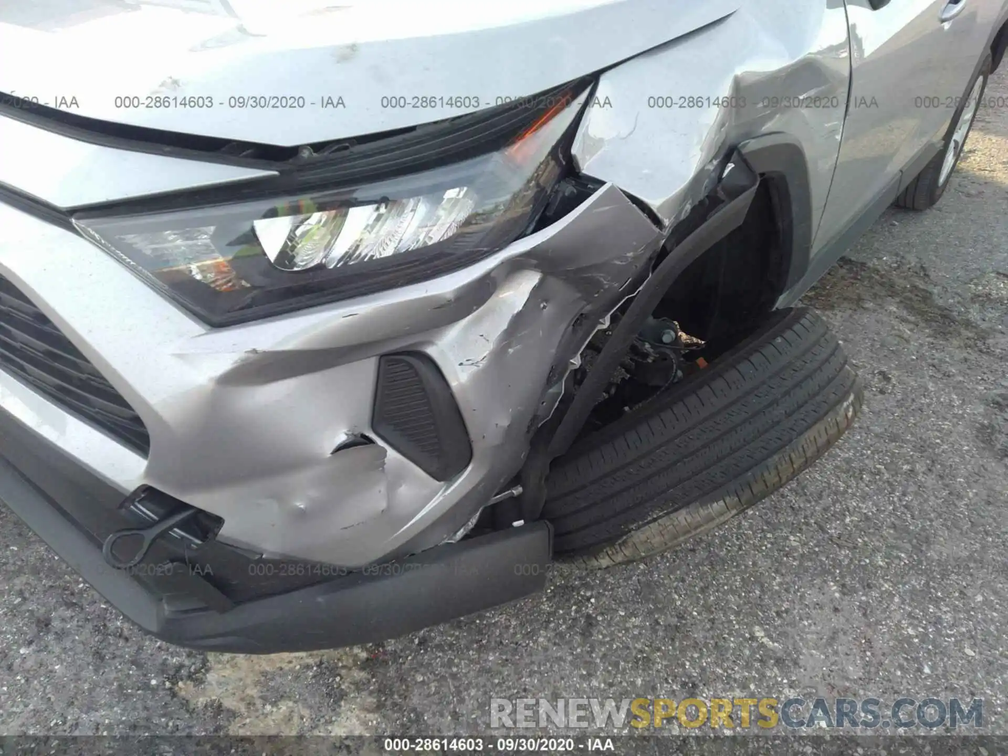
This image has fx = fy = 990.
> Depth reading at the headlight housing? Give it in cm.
108.7 cm
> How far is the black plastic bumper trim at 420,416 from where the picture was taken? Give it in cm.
114.9 cm
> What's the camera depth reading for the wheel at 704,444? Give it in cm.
147.5 cm
